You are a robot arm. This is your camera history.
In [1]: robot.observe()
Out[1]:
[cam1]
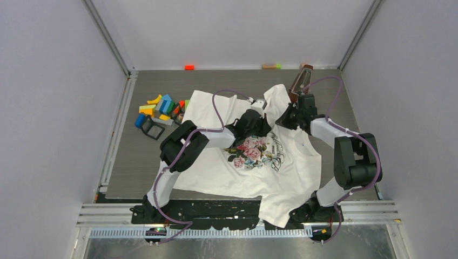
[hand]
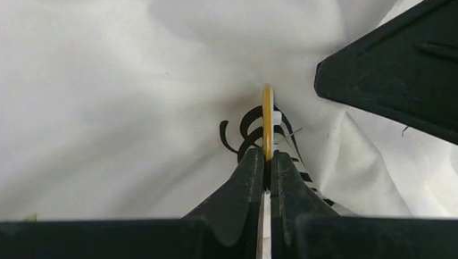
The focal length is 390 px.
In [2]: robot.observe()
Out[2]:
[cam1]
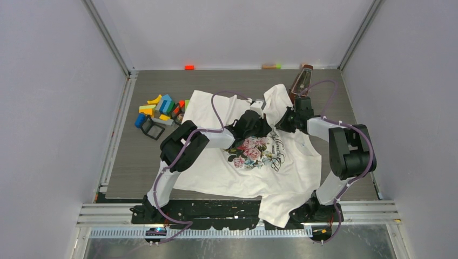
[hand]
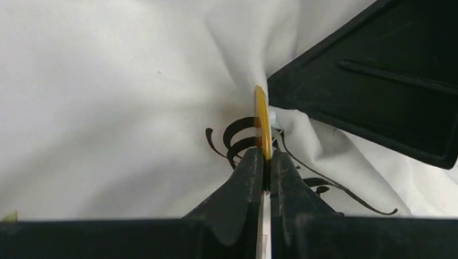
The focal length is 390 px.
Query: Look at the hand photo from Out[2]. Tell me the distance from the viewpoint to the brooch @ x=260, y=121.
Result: Around 15.1 centimeters.
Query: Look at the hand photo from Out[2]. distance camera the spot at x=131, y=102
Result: Somewhere near 15.6 centimeters.
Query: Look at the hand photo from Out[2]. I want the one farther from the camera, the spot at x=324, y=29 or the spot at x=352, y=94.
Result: I think the spot at x=324, y=29.
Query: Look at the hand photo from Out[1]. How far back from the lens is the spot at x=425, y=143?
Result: Roughly 21.4 centimeters.
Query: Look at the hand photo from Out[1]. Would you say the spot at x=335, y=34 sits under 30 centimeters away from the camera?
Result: Yes
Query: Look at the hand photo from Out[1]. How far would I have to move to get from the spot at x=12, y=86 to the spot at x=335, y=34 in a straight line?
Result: About 13.2 centimeters apart.
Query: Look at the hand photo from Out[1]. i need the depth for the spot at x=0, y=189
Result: Estimated at 14.4 centimeters.
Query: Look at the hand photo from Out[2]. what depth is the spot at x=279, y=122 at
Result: 16.0 centimeters from the camera.
